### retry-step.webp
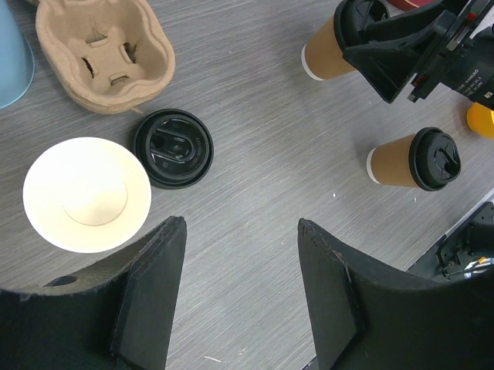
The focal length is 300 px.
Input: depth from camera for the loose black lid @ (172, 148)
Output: The camera is 32.3 cm from the loose black lid @ (172, 148).
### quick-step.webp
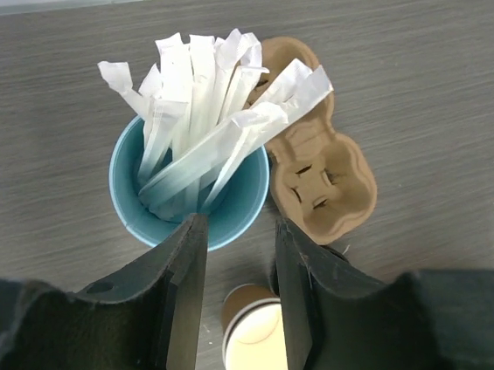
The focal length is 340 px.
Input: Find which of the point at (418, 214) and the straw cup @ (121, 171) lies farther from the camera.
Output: The point at (418, 214) is deeper.
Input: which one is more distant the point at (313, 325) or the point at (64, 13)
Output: The point at (64, 13) is further.
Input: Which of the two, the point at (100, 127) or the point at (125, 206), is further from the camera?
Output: The point at (100, 127) is further away.
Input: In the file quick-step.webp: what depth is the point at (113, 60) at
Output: Roughly 35.9 cm.
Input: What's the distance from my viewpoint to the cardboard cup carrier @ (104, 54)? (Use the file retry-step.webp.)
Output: That's 31.0 cm.
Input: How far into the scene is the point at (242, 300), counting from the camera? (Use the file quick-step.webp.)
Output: It's roughly 33.2 cm from the lens.
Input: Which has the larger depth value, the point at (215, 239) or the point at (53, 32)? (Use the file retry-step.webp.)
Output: Farther: the point at (215, 239)
